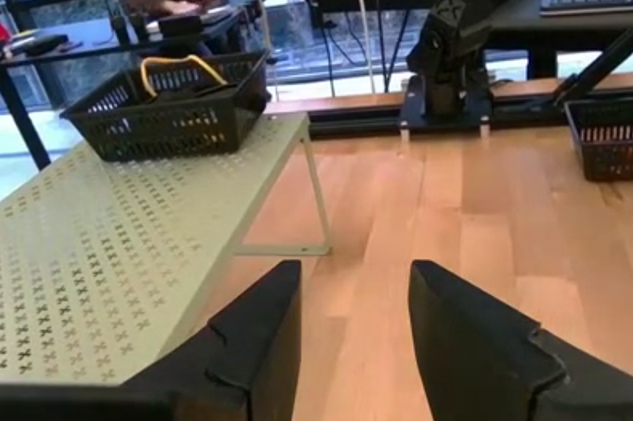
The gap between the jaw tips and the black perforated basket at (132,130) is about thirty-five centimetres.
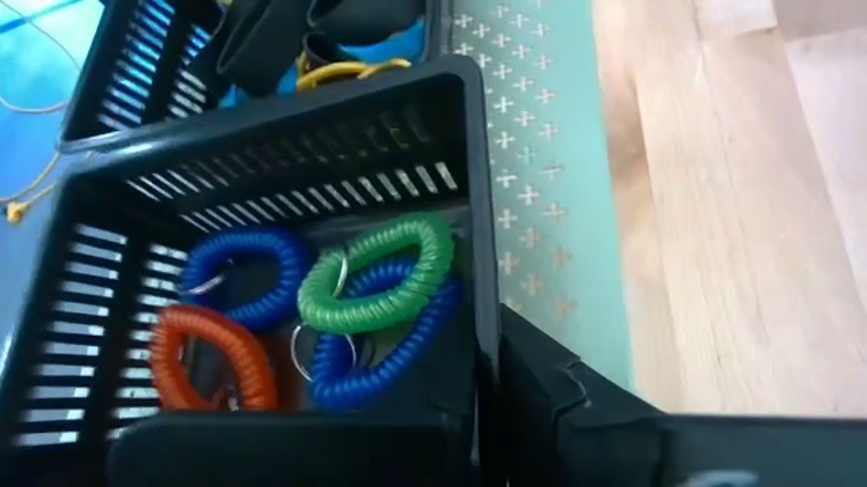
The gap between the jaw tips and the small black basket at (320,163) is about seven centimetres.
